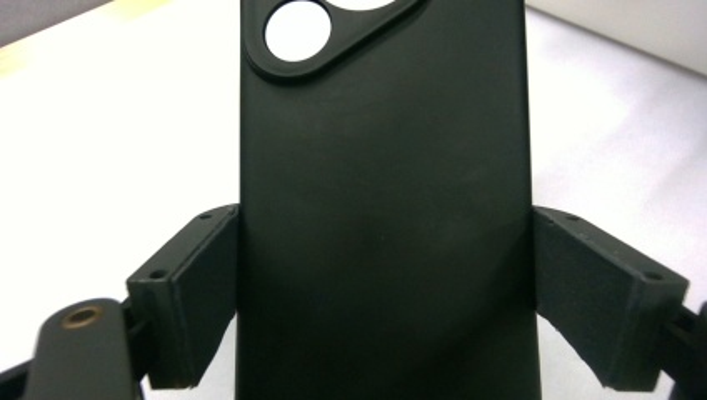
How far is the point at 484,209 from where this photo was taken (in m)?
0.084

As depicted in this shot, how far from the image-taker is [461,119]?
8.5 cm

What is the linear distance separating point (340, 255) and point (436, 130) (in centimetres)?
3.7

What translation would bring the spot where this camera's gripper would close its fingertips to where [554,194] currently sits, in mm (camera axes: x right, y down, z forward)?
(100, -11, 84)

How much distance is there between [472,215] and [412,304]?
25mm

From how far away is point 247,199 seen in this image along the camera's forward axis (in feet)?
0.288

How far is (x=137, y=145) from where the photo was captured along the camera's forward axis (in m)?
0.232

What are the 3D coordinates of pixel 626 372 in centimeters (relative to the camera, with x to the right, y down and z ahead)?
(4.6, 2.9, 6.1)

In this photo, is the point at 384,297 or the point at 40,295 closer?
the point at 384,297

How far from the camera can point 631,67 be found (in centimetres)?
24.9

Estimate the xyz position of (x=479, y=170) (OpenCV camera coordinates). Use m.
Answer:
(0.029, -0.007, 0.085)

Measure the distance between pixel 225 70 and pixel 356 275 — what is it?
23.8 centimetres

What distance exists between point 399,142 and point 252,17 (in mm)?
47

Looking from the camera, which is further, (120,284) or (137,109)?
(137,109)

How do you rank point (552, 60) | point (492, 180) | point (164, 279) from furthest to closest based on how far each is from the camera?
point (552, 60), point (492, 180), point (164, 279)

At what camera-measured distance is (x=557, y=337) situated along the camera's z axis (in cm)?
15.7

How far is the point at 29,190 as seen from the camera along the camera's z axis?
215 millimetres

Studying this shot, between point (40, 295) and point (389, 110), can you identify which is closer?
point (389, 110)

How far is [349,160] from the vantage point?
85mm

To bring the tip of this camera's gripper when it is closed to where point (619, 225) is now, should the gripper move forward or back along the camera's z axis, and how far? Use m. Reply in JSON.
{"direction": "forward", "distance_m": 0.071}

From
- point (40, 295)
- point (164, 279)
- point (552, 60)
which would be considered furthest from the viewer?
point (552, 60)

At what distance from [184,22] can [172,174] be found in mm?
170

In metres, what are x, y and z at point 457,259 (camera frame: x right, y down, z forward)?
(0.024, 0.014, 0.085)

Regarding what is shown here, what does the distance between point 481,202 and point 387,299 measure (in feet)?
0.103

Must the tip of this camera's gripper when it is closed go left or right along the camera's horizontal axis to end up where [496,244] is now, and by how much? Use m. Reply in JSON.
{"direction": "right", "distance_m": 0.024}

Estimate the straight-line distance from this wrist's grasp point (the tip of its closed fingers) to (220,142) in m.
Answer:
0.156

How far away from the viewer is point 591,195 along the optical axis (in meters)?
0.195
